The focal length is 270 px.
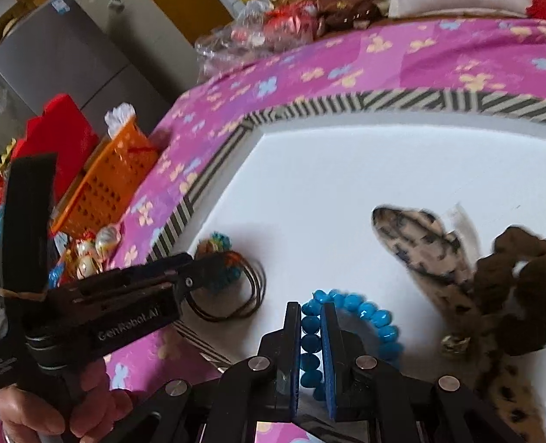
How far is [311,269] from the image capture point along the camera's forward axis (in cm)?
17.3

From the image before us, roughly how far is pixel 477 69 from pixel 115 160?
628mm

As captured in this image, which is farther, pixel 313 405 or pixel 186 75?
pixel 186 75

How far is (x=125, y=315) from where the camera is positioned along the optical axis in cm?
10.2

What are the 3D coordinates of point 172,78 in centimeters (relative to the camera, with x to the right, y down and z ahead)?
(-66.6, -92.6, 146.3)

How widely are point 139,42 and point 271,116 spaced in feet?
5.42

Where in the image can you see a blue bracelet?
[358,316]

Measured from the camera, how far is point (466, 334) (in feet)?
0.28

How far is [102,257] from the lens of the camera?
15.56 inches

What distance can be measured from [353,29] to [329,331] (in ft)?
2.57

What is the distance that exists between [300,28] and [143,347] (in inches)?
32.10

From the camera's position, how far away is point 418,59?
0.23 meters

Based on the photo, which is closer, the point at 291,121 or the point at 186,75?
the point at 291,121

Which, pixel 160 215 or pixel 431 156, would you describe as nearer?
pixel 431 156

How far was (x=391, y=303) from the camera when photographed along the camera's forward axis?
130 mm

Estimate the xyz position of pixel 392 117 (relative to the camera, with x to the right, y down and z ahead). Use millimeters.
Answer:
(99, -91, 200)

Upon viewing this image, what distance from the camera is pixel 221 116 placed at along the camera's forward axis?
484mm

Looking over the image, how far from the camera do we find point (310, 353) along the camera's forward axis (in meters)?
0.11
